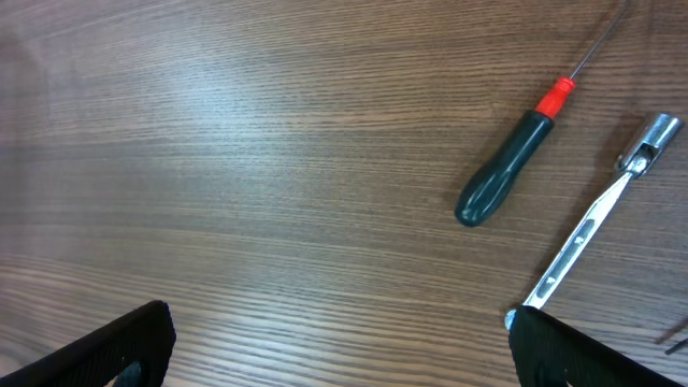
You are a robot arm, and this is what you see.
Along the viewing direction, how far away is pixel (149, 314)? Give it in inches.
3.3
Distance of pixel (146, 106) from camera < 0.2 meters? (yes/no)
no
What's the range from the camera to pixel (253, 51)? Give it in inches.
10.4
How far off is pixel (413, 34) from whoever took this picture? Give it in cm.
22.7
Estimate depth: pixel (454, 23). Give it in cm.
21.9
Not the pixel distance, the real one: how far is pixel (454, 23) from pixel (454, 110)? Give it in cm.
5.4
